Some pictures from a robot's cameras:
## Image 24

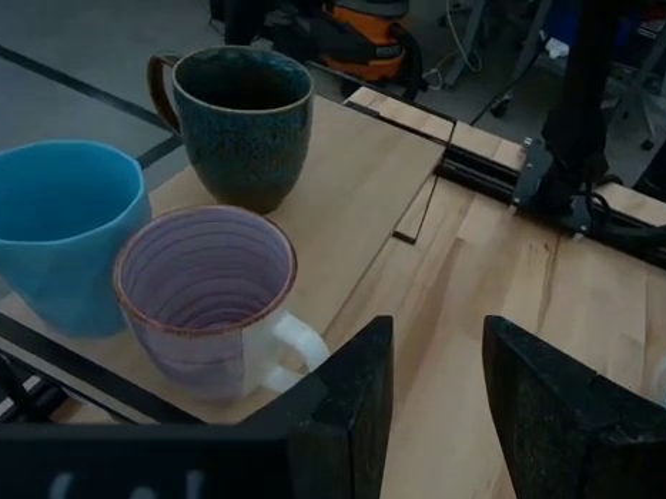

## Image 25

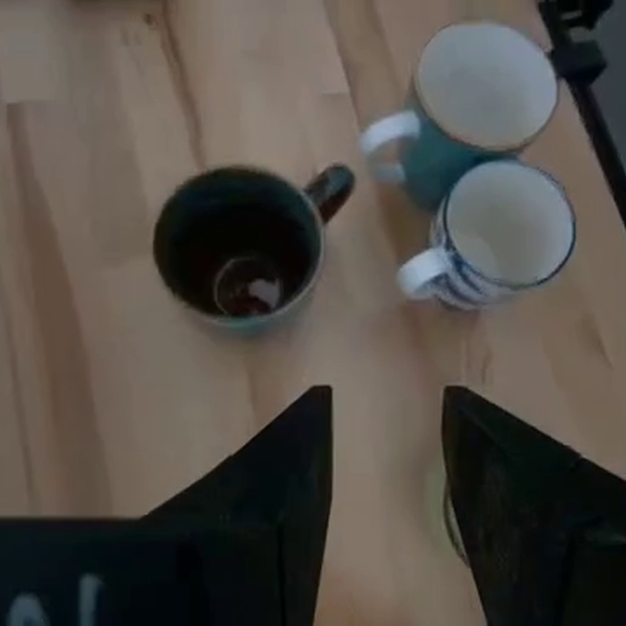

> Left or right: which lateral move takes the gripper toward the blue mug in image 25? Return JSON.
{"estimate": "right"}
